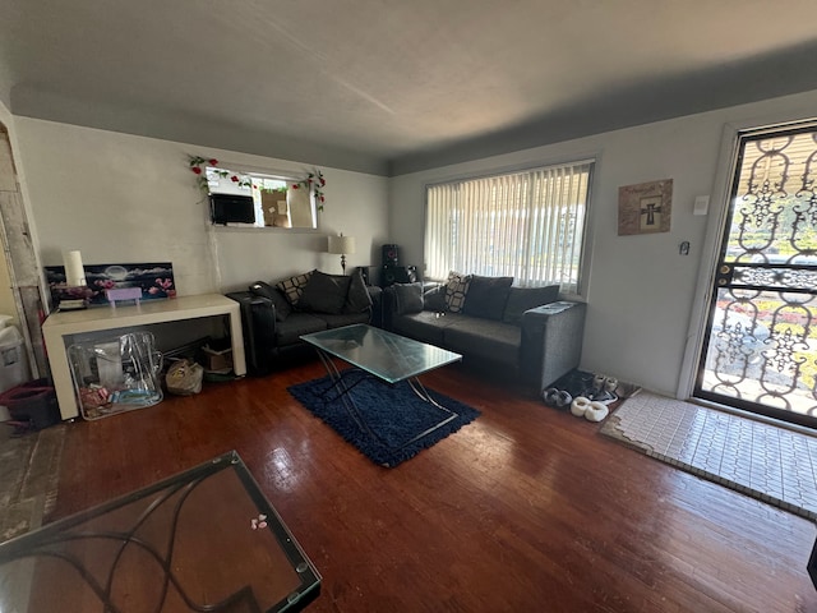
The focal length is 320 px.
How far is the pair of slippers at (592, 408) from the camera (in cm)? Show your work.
Edge pixels: (570, 405), (608, 414)
Actual size ~ 29.2 cm
Size in pixels = sqrt((608 - 570)**2 + (414 - 405)**2) = 39 px
Depth = focal length * actual size / size in pixels = 320 * 29.2 / 39 = 239.6 cm
